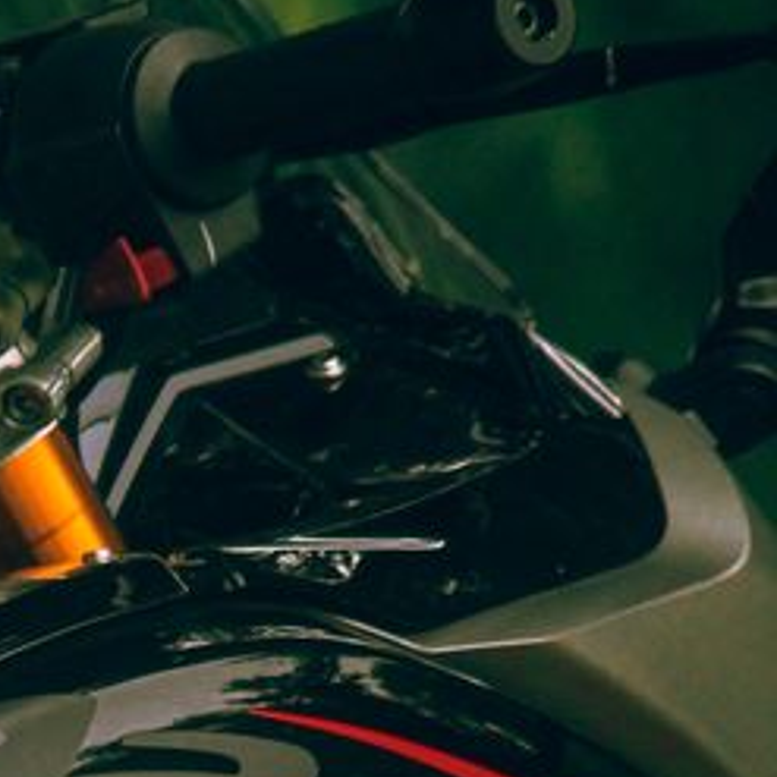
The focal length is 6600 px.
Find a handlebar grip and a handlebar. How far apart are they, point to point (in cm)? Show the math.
Handlebar grip: pixel (363, 73), depth ≈ 209.0 cm
Handlebar: pixel (243, 99), depth ≈ 211.6 cm
Offset across the image ≈ 3.5 cm
Depth offset = 211.6 − 209.0 = 2.6 cm
Straight-line distance = √(offset across the image² + depth offset²) = √(3.5² + 2.6²) = 4.4 cm
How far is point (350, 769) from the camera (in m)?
2.013
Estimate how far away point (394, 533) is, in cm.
215.0
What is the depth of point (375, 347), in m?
2.254
